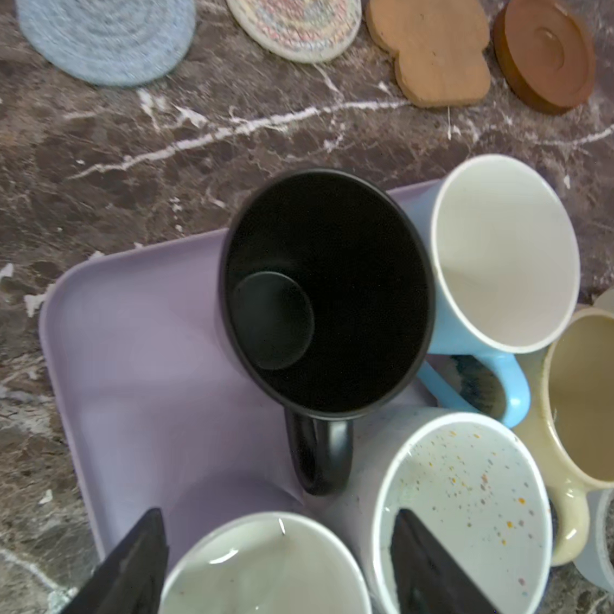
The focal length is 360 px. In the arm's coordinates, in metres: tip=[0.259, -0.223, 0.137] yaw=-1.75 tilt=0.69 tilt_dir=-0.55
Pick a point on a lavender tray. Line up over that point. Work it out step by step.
Lavender tray: pixel (168, 420)
Spot straight below the gripper: (210, 451)
Error right in the image ~ -0.023 m
Error up in the image ~ 0.017 m
Image right, in the arm's axes = (cos(yaw), sin(yaw)) = (cos(-1.75), sin(-1.75)) = (-0.178, -0.984)
Image up, in the arm's axes = (-sin(yaw), cos(yaw)) = (0.984, -0.178)
Move = error right * image right + error up * image up = -0.023 * (-0.178, -0.984) + 0.017 * (0.984, -0.178) = (0.021, 0.020) m
New position = tip + move = (0.259, -0.223) + (0.021, 0.020) = (0.280, -0.203) m
Length of the move = sqrt(0.021**2 + 0.020**2) = 0.029 m
Lined up before moving (within 0.02 m)? 0.029 >= 0.02, so no
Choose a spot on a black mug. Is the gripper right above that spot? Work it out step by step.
Black mug: pixel (324, 280)
Spot straight below the gripper: (210, 451)
Error right in the image ~ 0.060 m
Error up in the image ~ 0.092 m
Image right, in the arm's axes = (cos(yaw), sin(yaw)) = (cos(-1.75), sin(-1.75)) = (-0.178, -0.984)
Image up, in the arm's axes = (-sin(yaw), cos(yaw)) = (0.984, -0.178)
Move = error right * image right + error up * image up = 0.060 * (-0.178, -0.984) + 0.092 * (0.984, -0.178) = (0.080, -0.075) m
New position = tip + move = (0.259, -0.223) + (0.080, -0.075) = (0.339, -0.298) m
Length of the move = sqrt(0.080**2 + (-0.075)**2) = 0.110 m
Lined up (within 0.02 m)? 0.110 >= 0.02, so no
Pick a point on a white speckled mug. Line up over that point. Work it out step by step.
White speckled mug: pixel (440, 463)
Spot straight below the gripper: (210, 451)
Error right in the image ~ 0.134 m
Error up in the image ~ -0.008 m
Image right, in the arm's axes = (cos(yaw), sin(yaw)) = (cos(-1.75), sin(-1.75)) = (-0.178, -0.984)
Image up, in the arm's axes = (-sin(yaw), cos(yaw)) = (0.984, -0.178)
Move = error right * image right + error up * image up = 0.134 * (-0.178, -0.984) + (-0.008) * (0.984, -0.178) = (-0.032, -0.130) m
New position = tip + move = (0.259, -0.223) + (-0.032, -0.130) = (0.227, -0.353) m
Length of the move = sqrt((-0.032)**2 + (-0.130)**2) = 0.134 m
Lined up before moving (within 0.02 m)? 0.134 >= 0.02, so no
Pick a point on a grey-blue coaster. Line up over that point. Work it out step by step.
Grey-blue coaster: pixel (114, 40)
Spot straight below the gripper: (210, 451)
Error right in the image ~ -0.065 m
Error up in the image ~ 0.231 m
Image right, in the arm's axes = (cos(yaw), sin(yaw)) = (cos(-1.75), sin(-1.75)) = (-0.178, -0.984)
Image up, in the arm's axes = (-sin(yaw), cos(yaw)) = (0.984, -0.178)
Move = error right * image right + error up * image up = -0.065 * (-0.178, -0.984) + 0.231 * (0.984, -0.178) = (0.239, 0.023) m
New position = tip + move = (0.259, -0.223) + (0.239, 0.023) = (0.498, -0.200) m
Length of the move = sqrt(0.239**2 + 0.023**2) = 0.240 m
Lined up before moving (within 0.02 m)? 0.240 >= 0.02, so no
